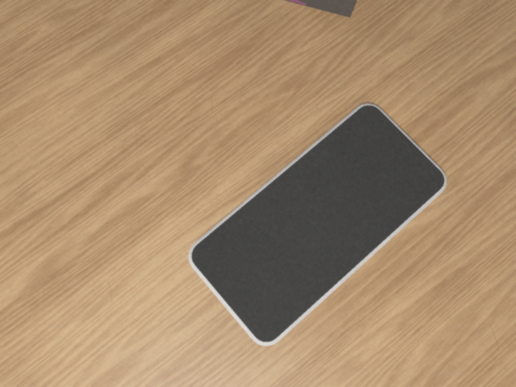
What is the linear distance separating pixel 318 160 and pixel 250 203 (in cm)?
5.2

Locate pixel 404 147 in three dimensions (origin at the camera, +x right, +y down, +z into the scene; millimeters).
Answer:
(93, -29, 342)

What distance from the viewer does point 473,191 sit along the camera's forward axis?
0.343 meters

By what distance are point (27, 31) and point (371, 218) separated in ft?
0.870

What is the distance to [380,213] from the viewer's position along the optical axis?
33.0 cm

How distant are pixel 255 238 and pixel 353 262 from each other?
61mm

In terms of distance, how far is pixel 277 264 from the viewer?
32.1cm

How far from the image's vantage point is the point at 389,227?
0.328m

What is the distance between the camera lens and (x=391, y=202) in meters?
0.332

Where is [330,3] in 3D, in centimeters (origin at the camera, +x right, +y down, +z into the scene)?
(5.0, -13.0, 36.6)

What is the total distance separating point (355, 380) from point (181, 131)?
18.8 centimetres

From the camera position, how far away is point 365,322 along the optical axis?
320 millimetres

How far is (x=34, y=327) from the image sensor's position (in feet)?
1.042

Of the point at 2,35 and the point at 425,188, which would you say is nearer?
the point at 425,188

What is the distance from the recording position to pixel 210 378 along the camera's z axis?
1.021ft

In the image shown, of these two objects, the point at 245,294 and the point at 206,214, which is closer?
the point at 245,294

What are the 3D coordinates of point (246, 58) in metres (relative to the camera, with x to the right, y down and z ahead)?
(-0.008, -0.092, 0.366)

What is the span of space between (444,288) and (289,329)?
0.099 metres

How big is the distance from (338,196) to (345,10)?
13.3 centimetres

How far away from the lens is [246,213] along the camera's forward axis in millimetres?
329

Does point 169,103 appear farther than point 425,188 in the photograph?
Yes
